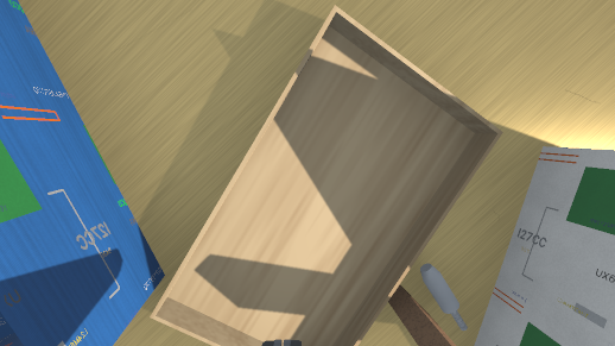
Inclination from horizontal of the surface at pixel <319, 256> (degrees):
0
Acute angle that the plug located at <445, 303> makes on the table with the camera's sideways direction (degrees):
56
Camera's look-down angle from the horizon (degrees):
81
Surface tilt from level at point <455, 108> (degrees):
88
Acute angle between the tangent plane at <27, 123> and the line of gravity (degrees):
0
